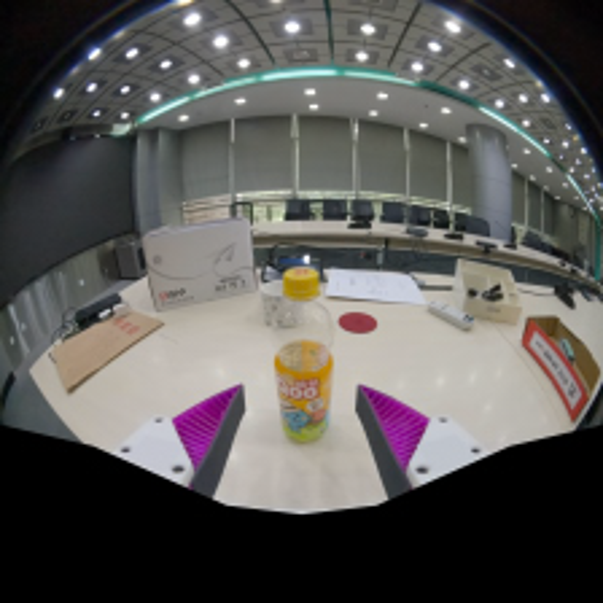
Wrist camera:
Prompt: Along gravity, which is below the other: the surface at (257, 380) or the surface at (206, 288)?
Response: The surface at (257, 380).

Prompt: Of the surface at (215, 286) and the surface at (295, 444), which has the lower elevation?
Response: The surface at (295, 444).

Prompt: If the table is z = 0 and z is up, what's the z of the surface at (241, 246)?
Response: 14.8 cm.

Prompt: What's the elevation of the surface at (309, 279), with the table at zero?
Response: 21.0 cm.

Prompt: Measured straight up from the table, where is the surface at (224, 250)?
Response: 14.2 cm.

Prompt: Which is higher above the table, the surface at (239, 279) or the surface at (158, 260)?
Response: The surface at (158, 260).

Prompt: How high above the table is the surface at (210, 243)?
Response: 16.8 cm.

